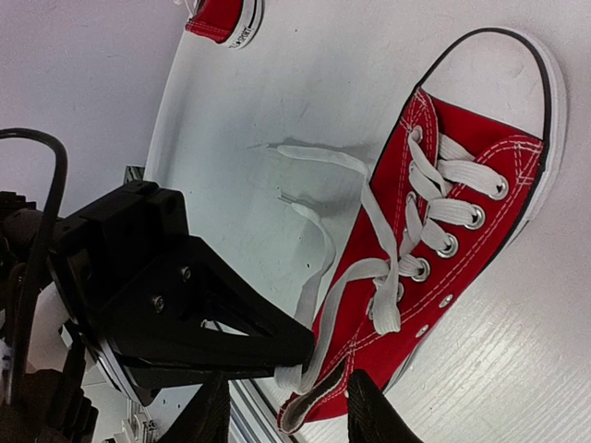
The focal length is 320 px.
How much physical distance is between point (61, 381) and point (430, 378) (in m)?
0.196

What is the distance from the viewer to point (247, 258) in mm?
318

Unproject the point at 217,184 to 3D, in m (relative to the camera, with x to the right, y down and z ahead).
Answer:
(-0.083, -0.045, 0.363)

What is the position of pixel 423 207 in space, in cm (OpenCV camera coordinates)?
(6.1, -0.7, 13.7)

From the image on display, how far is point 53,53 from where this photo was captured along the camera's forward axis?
0.388 metres

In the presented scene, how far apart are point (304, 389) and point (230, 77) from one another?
343 mm

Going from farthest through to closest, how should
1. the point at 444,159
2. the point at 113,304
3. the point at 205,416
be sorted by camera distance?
the point at 444,159, the point at 113,304, the point at 205,416

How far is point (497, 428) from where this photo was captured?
0.432 feet

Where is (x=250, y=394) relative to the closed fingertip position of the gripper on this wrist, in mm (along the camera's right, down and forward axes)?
(-43, 133, 211)

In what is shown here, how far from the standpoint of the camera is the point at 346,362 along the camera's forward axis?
0.465 ft

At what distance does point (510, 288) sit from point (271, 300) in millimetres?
205

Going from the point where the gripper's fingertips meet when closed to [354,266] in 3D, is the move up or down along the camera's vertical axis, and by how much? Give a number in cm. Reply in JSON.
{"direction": "up", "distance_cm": 3.2}

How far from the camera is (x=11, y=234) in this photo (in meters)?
0.140

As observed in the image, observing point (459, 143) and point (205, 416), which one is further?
point (459, 143)

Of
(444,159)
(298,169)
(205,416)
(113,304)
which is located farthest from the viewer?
(298,169)

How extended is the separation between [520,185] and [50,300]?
0.650 ft

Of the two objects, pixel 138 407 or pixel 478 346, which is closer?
pixel 478 346

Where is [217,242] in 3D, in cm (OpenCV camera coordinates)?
(-8.3, 2.3, 36.4)

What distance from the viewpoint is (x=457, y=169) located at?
0.118 m

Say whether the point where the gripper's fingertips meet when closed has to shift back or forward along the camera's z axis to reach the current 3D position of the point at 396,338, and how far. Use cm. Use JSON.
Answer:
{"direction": "forward", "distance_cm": 3.6}

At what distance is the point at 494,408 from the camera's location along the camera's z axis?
13.6 cm

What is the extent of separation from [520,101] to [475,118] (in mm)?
22

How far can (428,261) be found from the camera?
0.403 feet

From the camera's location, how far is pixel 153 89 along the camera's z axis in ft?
1.755

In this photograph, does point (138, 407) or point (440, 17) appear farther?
point (138, 407)

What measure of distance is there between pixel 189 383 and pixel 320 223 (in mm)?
155

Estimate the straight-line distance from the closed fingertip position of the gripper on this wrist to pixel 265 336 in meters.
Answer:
0.040
